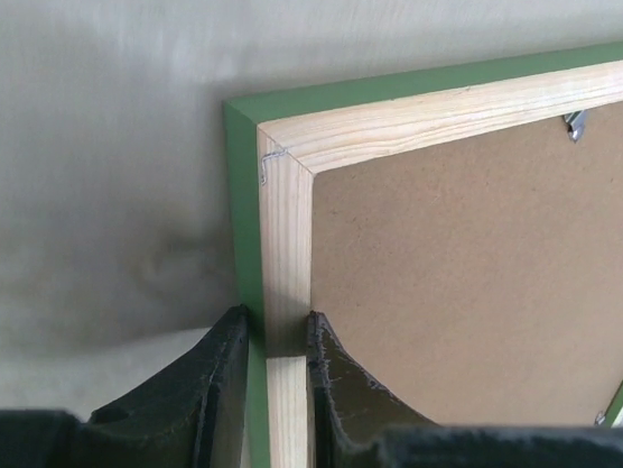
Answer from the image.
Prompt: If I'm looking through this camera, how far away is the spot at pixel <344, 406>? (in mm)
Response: 77 mm

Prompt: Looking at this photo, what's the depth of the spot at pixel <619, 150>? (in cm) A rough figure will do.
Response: 20 cm

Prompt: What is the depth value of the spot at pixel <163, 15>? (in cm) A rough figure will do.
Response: 10 cm

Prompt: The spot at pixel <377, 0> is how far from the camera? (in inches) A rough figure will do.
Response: 5 in

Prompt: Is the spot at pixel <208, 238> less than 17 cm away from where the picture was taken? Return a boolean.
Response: true

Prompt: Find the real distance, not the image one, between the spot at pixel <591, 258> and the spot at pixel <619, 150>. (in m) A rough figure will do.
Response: 0.06 m

